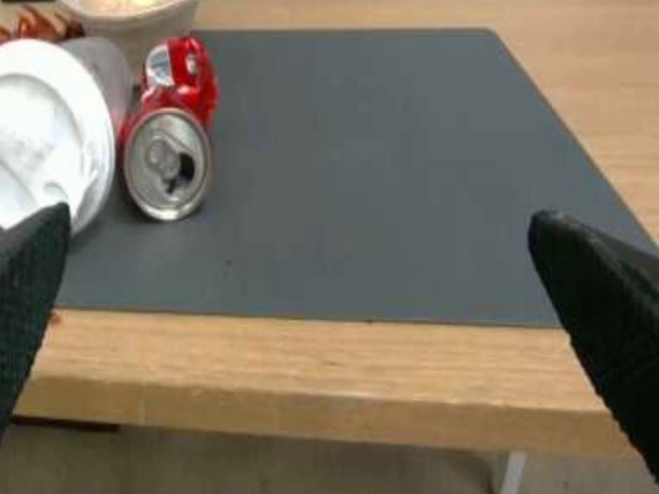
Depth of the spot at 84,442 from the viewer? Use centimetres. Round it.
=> around 115 cm
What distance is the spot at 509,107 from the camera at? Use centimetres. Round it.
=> around 47 cm
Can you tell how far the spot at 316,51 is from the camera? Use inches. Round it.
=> around 22 in
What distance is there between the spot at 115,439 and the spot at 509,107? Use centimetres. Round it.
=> around 100 cm
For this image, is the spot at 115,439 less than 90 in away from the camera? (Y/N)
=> Y
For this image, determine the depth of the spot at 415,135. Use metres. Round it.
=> around 0.43 m
